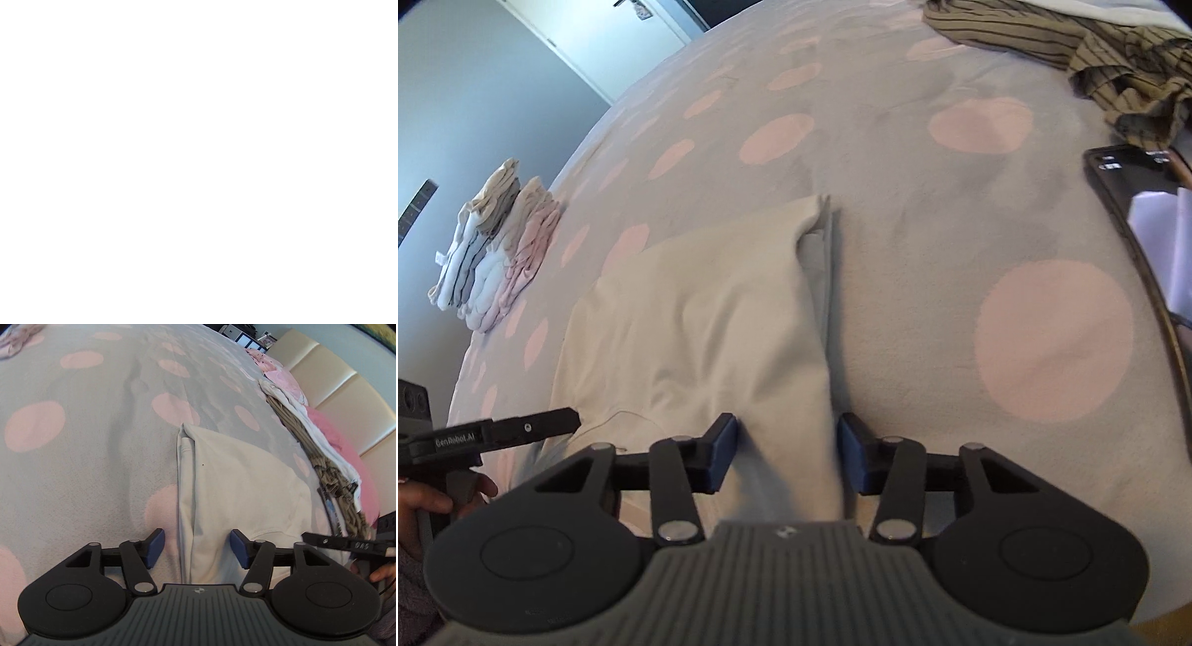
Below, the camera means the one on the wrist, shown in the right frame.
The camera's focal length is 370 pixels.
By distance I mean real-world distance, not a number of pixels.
Q: Straight-line distance, pixel (856, 516) to pixel (547, 83)?
A: That's roughly 3.032 m.
Q: distance from pixel (810, 381) to pixel (694, 371)?
A: It comes to 0.070 m.
Q: closest to cam between pixel (694, 371) and pixel (547, 83)?
A: The nearer one is pixel (694, 371).
